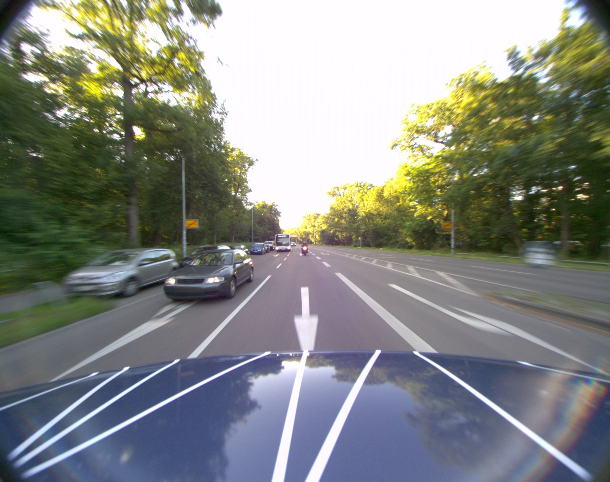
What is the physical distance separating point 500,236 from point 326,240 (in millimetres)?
57866

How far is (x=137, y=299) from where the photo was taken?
6923 mm

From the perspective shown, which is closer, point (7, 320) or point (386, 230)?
point (7, 320)

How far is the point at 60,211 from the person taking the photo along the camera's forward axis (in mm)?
9726

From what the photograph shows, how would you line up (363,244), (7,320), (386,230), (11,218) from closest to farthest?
(7,320) < (11,218) < (386,230) < (363,244)

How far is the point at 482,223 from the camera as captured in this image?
23.7 m

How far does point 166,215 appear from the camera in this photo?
18.8 meters

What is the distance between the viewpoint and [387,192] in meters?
47.0

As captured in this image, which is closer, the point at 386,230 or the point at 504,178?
the point at 504,178

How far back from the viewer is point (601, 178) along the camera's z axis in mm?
12958

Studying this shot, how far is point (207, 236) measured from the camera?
97.8ft

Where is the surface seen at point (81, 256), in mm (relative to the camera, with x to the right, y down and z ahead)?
(-9420, 540, 8968)

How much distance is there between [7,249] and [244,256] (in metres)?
8.39

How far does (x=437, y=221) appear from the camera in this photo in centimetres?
2700

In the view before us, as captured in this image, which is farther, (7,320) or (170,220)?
(170,220)

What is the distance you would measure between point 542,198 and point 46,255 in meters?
29.4

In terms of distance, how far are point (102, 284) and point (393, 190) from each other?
141ft

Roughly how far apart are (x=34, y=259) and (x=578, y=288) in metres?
18.6

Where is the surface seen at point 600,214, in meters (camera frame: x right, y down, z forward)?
(16.39, -1.58, 11.91)

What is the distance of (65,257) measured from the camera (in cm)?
814

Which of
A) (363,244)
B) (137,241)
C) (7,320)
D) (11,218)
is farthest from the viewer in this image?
(363,244)

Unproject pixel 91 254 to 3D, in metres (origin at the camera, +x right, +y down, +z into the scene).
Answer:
(-9.08, 0.45, 9.07)

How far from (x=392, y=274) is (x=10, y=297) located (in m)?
14.0
